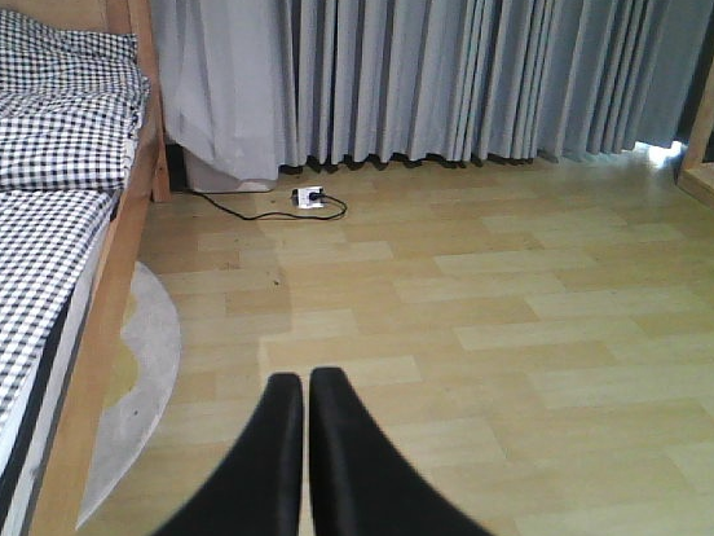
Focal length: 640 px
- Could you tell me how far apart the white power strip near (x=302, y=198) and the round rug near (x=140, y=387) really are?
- ~109.0 cm
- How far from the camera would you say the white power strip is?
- ~238.1 cm
